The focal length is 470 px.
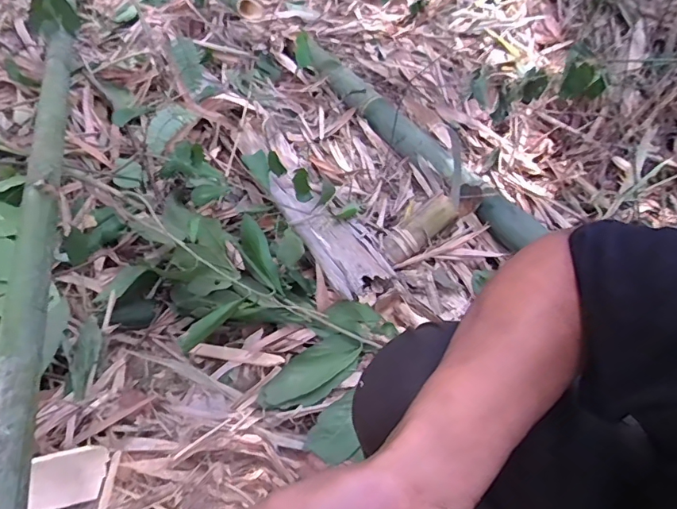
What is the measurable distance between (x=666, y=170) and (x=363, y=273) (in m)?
0.674

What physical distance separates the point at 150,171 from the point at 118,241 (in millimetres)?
164

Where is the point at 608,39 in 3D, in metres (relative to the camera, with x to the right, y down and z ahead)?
(0.699, -0.557, 1.222)

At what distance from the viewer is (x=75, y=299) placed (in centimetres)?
90.2

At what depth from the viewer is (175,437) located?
0.693 metres

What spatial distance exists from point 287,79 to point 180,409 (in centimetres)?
90.0

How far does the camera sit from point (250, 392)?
29.33 inches

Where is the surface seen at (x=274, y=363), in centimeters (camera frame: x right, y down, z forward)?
(-10.1, 17.1, 73.4)

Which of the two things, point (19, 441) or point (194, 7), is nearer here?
point (19, 441)

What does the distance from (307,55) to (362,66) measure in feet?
0.564

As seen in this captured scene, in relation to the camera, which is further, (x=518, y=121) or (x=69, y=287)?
(x=518, y=121)

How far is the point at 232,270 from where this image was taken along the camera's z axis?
758mm

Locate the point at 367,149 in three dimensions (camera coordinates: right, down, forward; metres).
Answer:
(0.069, -0.246, 1.099)

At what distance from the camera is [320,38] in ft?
4.675

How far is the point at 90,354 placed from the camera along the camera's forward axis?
2.601 ft

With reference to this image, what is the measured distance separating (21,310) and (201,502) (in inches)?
13.44

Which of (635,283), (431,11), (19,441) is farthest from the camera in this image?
(431,11)

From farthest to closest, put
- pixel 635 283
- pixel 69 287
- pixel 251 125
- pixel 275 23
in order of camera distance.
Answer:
pixel 275 23, pixel 251 125, pixel 69 287, pixel 635 283

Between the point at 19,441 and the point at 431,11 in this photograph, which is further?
the point at 431,11

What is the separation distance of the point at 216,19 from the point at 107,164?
2.151 ft

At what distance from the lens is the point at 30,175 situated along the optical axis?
775 millimetres

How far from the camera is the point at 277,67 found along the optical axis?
1.262 m

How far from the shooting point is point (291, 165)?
3.369 ft
